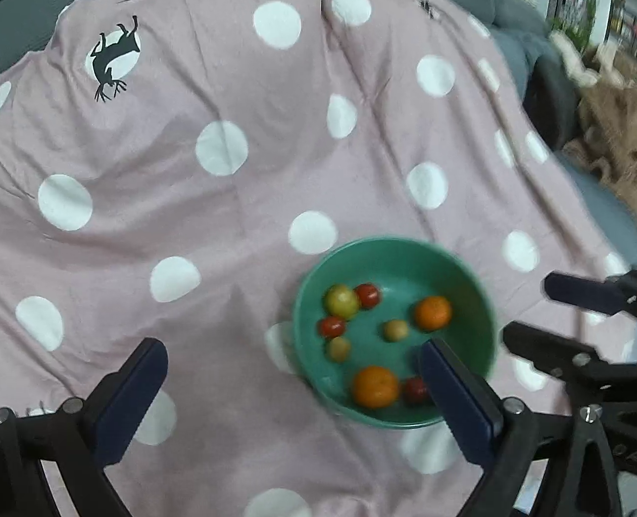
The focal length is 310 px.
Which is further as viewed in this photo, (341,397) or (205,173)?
(205,173)

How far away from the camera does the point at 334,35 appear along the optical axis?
37.2 centimetres

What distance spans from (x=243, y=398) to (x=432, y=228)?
35.2 cm

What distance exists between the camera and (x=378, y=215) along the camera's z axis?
0.454 metres

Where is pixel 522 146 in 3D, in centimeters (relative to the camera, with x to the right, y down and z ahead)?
(37.5, -20.1, 43.4)

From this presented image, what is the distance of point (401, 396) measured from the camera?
0.956 feet

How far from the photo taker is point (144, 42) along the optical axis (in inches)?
8.99

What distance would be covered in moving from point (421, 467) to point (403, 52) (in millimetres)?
551

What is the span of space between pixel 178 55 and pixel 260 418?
0.400m

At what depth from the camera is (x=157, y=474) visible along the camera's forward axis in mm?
227

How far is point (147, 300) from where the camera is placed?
332mm

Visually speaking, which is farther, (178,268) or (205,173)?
(178,268)

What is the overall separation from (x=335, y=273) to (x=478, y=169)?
0.309 m

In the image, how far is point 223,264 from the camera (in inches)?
15.31

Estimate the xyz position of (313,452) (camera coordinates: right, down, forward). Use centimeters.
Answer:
(-0.2, 18.1, 24.3)

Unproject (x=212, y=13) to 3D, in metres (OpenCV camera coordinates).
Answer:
(-0.116, -0.283, 0.249)

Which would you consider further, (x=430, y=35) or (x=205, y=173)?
(x=430, y=35)

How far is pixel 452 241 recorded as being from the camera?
0.435m

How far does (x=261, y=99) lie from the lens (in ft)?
1.077

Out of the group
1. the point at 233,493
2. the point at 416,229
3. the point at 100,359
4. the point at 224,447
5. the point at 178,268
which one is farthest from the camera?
the point at 416,229

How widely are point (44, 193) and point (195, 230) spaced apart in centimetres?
20.2

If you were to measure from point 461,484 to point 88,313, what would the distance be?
46.3 centimetres

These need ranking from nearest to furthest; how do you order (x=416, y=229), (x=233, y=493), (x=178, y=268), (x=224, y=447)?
(x=233, y=493), (x=224, y=447), (x=178, y=268), (x=416, y=229)
